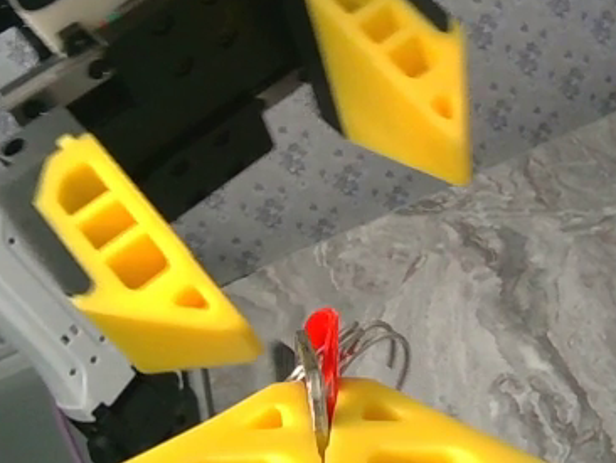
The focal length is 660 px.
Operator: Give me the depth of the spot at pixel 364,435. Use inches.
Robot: 3.0 in.
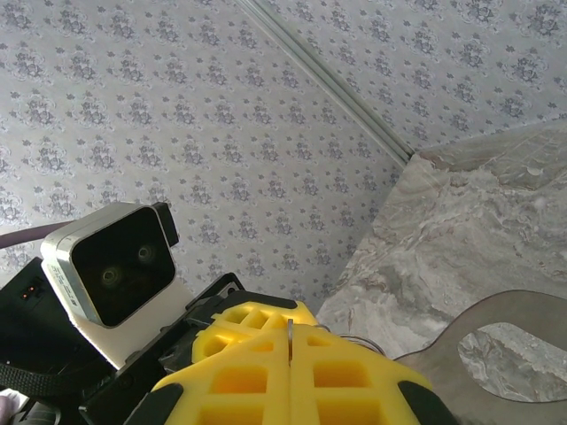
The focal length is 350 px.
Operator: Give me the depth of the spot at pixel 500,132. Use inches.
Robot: 26.5 in.
